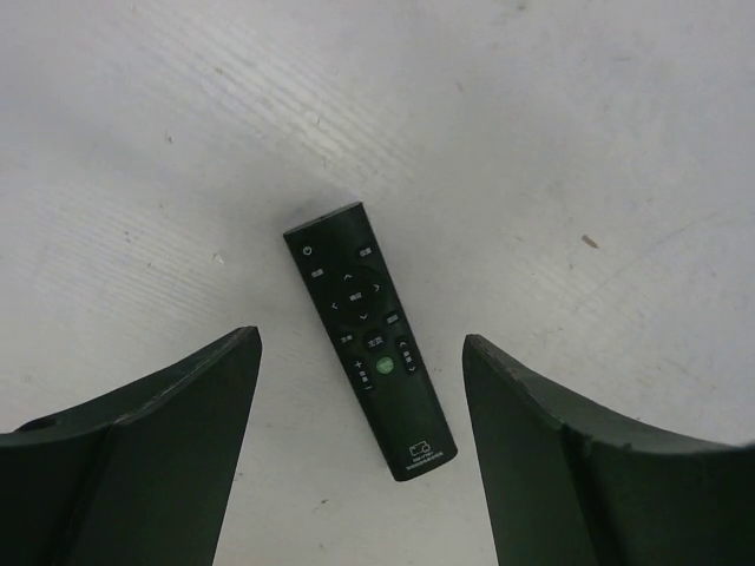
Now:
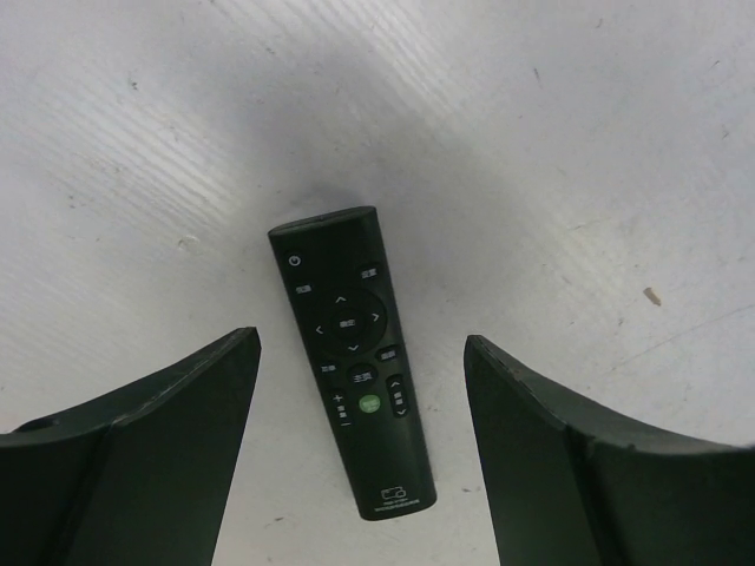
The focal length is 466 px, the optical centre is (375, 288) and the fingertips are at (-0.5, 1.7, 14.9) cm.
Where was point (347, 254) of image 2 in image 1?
[346, 239]
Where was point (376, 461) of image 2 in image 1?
[400, 419]
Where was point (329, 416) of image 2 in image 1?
[353, 385]
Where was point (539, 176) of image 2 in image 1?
[479, 160]
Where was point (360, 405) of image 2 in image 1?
[377, 368]
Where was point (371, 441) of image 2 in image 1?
[391, 401]
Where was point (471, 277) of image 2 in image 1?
[445, 247]
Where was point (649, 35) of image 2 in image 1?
[533, 48]
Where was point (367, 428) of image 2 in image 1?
[386, 389]
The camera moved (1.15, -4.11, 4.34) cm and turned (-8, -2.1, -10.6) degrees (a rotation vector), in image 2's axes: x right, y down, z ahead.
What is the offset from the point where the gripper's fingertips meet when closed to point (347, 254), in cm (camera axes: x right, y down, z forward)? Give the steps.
Match in image 1: (346, 239)
Lens distortion: small
Without the rotation = (346, 239) rotated by (8, 2.1, 10.6) degrees = (378, 169)
Shift in y = 169 - 254 = -85 px
Pixels from centre = 169 - 288 = -119 px
Depth = (focal length * move down - pixels from centre * move ahead) / shift = (466 * (-4.11) - (-119) * 4.34) / (-85) = (-1915.26 - (-516.46)) / (-85) = -1398.8 / (-85) = 16.5 cm
Right of the camera = (x - centre x) * depth / focal length = (347 - 375) * 16.5 / 466 = -1.0 cm
Down from the camera = (y - centre y) * depth / focal length = (254 - 288) * 16.5 / 466 = -1.2 cm
From the fingertips = (right, down, depth) - fingertips = (-1.0, -1.2, 16.5) - (-0.5, 1.7, 14.9) = (-0.5, -2.9, 1.6) cm
Would the fingertips close on that exact spot? no
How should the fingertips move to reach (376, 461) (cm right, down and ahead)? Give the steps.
Match in image 1: (400, 419)
Lens distortion: small
Without the rotation = (400, 419) rotated by (8, 2.1, 10.6) degrees = (398, 355)
Shift in y = 355 - 461 = -106 px
Pixels from centre = 355 - 288 = 67 px
Depth = (focal length * move down - pixels from centre * move ahead) / shift = (466 * (-4.11) - 67 * 4.34) / (-106) = (-1915.26 - 290.78) / (-106) = -2206.04 / (-106) = 20.8 cm
Right of the camera = (x - centre x) * depth / focal length = (376 - 375) * 20.8 / 466 = 0.0 cm
Down from the camera = (y - centre y) * depth / focal length = (461 - 288) * 20.8 / 466 = 7.7 cm
From the fingertips = (right, down, depth) - fingertips = (0.0, 7.7, 20.8) - (-0.5, 1.7, 14.9) = (0.5, 6.0, 5.9) cm
Would the fingertips close on that exact spot? no
